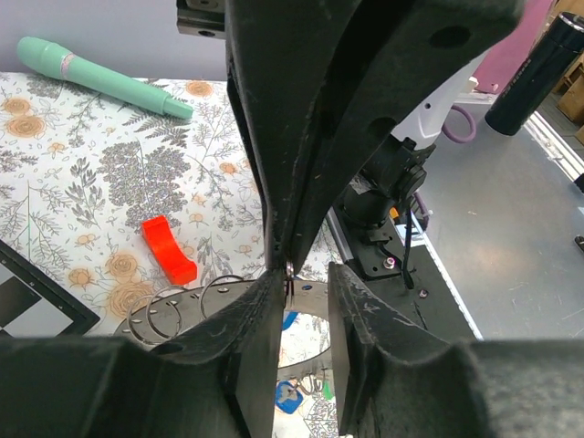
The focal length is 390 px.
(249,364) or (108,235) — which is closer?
(249,364)

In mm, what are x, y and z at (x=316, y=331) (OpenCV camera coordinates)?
(25, 118, 407)

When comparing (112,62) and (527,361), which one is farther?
(112,62)

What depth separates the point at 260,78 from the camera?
8.4cm

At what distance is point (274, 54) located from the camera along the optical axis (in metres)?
0.077

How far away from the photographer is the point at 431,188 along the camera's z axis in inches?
23.21

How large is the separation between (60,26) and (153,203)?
0.979 ft

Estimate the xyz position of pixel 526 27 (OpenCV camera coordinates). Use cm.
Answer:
(45.9, -37.5, 74.4)

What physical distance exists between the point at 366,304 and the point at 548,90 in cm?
76.1

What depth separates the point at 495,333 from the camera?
44.9cm

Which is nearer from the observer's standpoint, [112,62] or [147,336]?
[147,336]

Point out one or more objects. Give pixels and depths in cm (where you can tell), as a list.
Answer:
- keyring [180, 314]
- blue tag [289, 396]: 36.1 cm

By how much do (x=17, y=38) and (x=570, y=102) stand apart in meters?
3.337

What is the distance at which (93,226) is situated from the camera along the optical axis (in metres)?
0.429

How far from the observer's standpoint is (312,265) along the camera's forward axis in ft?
1.505

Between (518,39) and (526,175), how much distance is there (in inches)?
11.70

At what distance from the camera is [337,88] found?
3.62 inches

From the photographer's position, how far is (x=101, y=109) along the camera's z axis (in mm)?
543
